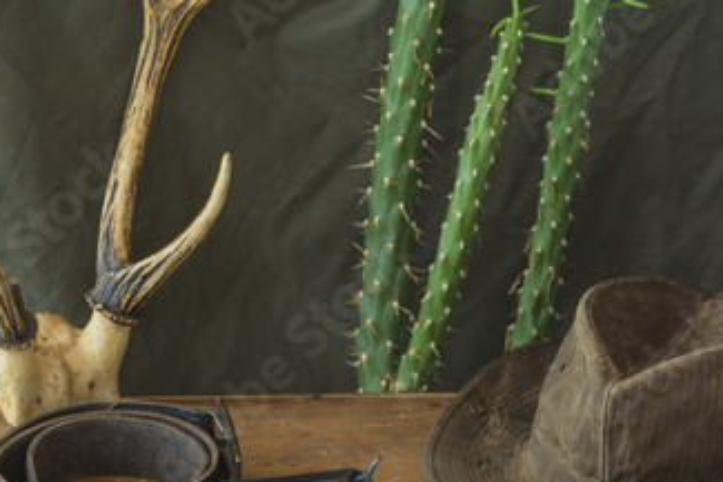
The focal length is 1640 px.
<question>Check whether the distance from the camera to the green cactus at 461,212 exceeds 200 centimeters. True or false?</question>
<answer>False.</answer>
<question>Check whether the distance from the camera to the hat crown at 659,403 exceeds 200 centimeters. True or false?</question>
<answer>False.</answer>
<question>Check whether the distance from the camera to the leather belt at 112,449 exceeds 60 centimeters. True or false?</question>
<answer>True.</answer>
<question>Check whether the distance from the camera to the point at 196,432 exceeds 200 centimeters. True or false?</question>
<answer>False.</answer>
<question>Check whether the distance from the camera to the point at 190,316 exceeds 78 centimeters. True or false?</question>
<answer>True.</answer>
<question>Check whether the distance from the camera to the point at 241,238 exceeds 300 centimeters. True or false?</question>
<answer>False.</answer>
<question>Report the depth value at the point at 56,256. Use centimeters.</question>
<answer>154 centimeters.</answer>
